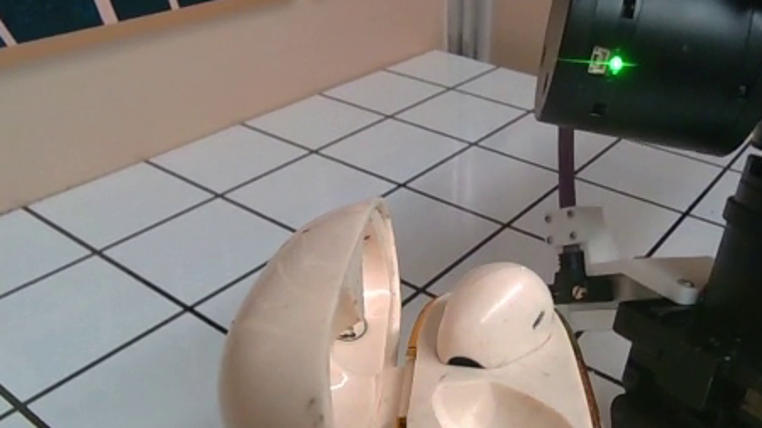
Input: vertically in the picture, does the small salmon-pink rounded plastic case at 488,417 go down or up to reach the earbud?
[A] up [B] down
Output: A
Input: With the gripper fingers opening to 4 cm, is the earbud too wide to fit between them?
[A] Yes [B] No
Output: B
